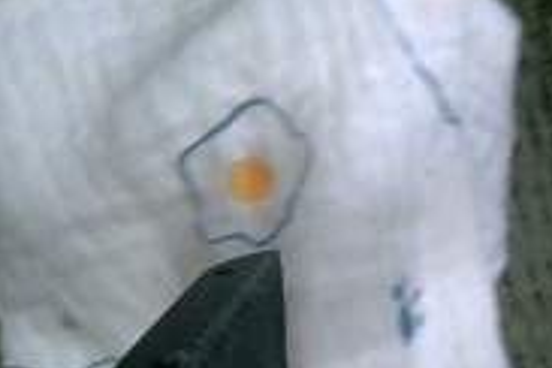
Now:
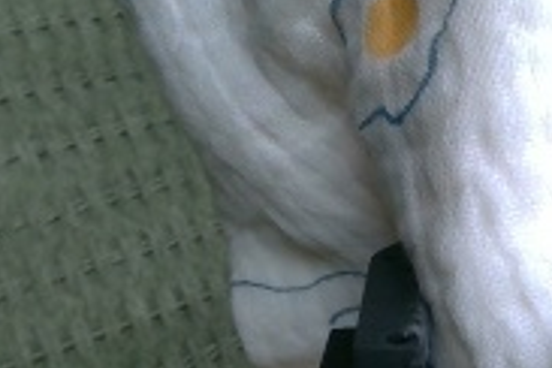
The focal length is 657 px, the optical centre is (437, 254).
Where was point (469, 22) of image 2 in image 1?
moved
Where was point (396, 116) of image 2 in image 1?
moved
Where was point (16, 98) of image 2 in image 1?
out of view
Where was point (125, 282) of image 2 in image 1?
hidden
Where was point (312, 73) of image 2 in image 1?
moved
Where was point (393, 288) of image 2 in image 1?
on the gripper
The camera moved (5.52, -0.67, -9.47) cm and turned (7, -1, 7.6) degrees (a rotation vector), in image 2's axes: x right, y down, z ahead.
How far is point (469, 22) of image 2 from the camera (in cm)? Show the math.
Same point in image 1: it moved, so can't triangulate
Depth ≈ 7.7 cm
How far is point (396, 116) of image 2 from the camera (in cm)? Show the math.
Same point in image 1: it moved, so can't triangulate
Depth ≈ 8.5 cm
